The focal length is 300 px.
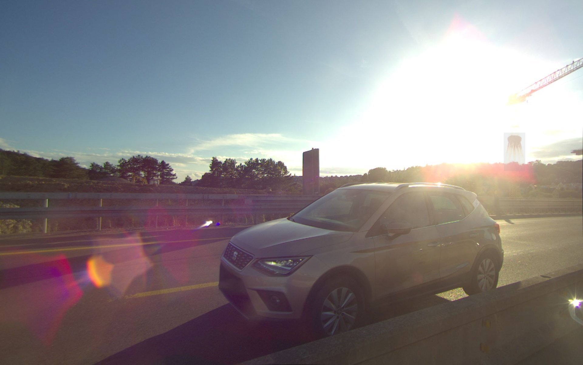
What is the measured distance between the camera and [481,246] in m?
3.88

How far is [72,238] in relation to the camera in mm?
7460

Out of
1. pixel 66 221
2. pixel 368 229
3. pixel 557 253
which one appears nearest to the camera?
pixel 368 229

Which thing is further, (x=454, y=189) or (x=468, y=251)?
(x=454, y=189)

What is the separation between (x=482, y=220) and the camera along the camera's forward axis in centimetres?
417

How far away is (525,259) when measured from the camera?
6187 millimetres

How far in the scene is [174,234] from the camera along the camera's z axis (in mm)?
8302

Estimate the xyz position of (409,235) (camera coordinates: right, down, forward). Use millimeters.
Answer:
(1328, 556, 3420)

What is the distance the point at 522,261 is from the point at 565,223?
9959 mm

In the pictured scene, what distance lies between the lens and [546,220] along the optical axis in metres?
14.2

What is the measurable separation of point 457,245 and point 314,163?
995 cm

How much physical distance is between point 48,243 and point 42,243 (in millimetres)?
114

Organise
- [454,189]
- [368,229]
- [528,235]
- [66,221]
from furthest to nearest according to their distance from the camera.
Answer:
[66,221], [528,235], [454,189], [368,229]

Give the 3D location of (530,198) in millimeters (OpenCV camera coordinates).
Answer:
(17633, 997, 22213)

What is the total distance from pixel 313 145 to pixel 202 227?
20.4 feet

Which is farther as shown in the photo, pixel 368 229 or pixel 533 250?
pixel 533 250

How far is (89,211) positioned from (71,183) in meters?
8.06

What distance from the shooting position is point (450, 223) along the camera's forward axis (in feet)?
11.3

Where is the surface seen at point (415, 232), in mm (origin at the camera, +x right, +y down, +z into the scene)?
(1397, 525, 3424)

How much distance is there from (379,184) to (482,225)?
4.90 ft

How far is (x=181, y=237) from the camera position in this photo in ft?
26.2

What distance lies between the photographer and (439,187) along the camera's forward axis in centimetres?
396
